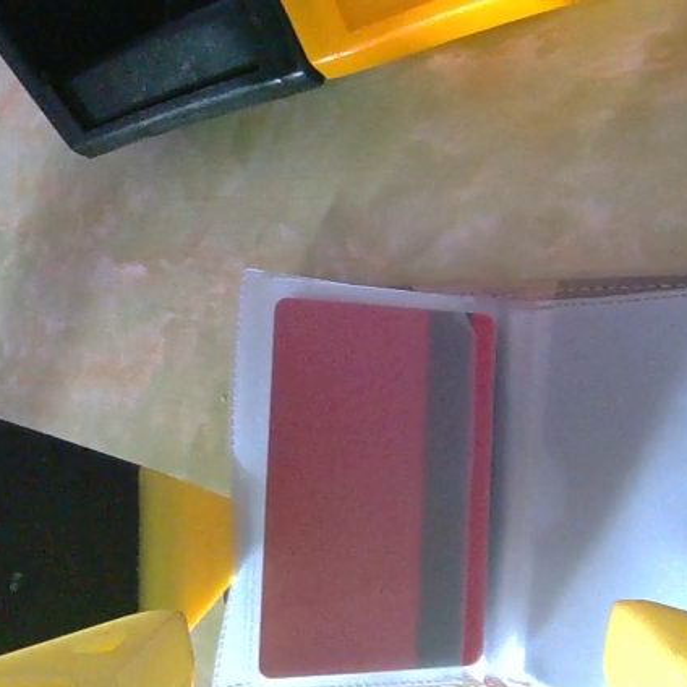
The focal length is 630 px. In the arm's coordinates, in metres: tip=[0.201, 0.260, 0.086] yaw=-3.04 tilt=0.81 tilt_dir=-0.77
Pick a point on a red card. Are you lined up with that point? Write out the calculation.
Red card: pixel (350, 486)
Spot straight below the gripper: (555, 580)
Gap right in the image ~ -0.032 m
Gap up in the image ~ 0.023 m
Image right, in the arm's axes = (cos(yaw), sin(yaw)) = (cos(-3.04), sin(-3.04)) = (-0.995, -0.101)
Image up, in the arm's axes = (-sin(yaw), cos(yaw)) = (0.101, -0.995)
Move = gap right * image right + gap up * image up = -0.032 * (-0.995, -0.101) + 0.023 * (0.101, -0.995) = (0.034, -0.020) m
Goal = tip + move = (0.201, 0.260) + (0.034, -0.020) = (0.235, 0.240) m
Distance to move = sqrt(0.034**2 + (-0.020)**2) = 0.039 m
Lined up (within 0.02 m)? 0.039 >= 0.02, so no
